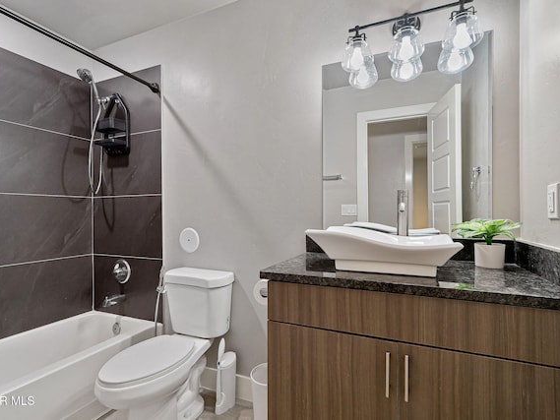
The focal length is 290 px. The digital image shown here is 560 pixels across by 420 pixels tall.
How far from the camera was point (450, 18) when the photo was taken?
1.30m

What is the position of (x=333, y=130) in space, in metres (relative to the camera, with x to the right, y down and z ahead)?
(0.28, -0.42, 1.53)

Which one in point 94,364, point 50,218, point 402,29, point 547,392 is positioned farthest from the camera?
point 50,218

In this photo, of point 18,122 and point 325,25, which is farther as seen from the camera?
point 18,122

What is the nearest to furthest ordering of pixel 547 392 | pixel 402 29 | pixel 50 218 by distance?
pixel 547 392
pixel 402 29
pixel 50 218

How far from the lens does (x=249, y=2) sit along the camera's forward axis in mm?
1725

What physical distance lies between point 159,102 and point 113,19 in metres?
0.61

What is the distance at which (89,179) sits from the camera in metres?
2.24

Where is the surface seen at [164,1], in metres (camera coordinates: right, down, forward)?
(-0.71, -1.28, 1.77)

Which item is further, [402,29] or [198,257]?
[198,257]

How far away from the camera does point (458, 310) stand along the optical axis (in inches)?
32.1

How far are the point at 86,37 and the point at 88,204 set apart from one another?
124 cm

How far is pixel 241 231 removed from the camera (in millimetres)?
1764

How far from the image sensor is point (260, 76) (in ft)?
5.57

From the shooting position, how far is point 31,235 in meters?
1.91

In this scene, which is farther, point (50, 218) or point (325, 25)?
point (50, 218)

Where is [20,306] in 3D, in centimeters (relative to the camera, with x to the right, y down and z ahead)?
(-165, 61, 183)

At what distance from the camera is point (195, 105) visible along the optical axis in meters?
1.89

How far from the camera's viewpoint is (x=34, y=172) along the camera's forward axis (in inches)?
75.8

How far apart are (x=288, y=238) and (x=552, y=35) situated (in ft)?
4.35

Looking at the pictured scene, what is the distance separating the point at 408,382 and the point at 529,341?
334 millimetres

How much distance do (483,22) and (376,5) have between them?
1.59 ft

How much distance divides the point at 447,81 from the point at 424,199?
556 mm
